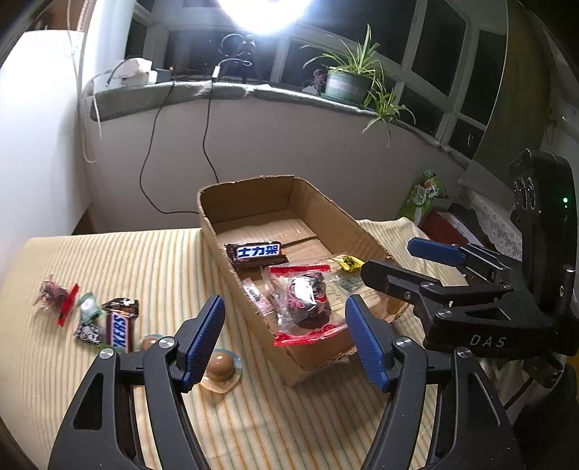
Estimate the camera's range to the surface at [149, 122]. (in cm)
I'd say 40.9 cm.

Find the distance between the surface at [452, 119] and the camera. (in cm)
About 137.8 cm.

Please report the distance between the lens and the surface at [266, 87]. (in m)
Roughly 0.469 m from the viewpoint.

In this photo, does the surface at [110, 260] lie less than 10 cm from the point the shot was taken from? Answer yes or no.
No

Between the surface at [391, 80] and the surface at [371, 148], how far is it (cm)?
Close to 110.0 cm.

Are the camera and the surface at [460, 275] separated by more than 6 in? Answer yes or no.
Yes

